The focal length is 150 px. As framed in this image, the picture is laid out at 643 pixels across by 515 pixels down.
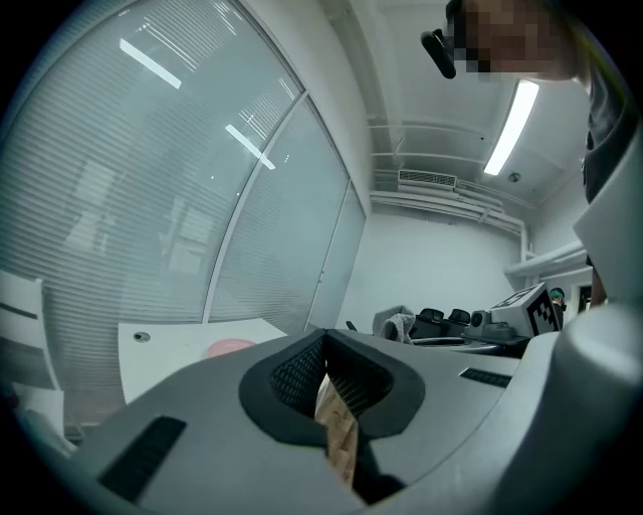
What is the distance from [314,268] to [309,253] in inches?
7.54

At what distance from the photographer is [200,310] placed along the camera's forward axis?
23.77 inches

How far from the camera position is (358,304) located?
2.436 metres

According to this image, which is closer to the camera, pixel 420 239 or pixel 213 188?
pixel 213 188

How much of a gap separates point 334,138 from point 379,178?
1.754 metres

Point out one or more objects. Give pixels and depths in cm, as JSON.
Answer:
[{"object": "plate", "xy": [228, 347], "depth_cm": 50.8}]

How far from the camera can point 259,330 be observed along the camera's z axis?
77.3 cm

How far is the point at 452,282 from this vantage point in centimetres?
205.7

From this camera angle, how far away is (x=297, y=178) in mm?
995

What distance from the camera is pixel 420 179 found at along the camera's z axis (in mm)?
1927

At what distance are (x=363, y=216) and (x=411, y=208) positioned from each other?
1.020 metres

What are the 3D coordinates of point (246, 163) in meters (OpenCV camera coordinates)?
(-0.380, -0.469, 0.645)

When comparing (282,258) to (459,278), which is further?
(459,278)

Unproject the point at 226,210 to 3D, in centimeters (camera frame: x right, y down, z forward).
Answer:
(-45.4, -21.8, 63.4)

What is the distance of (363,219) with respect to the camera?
2537 mm

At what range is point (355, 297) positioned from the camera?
247.6 centimetres

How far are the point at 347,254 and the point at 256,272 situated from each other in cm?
150.0
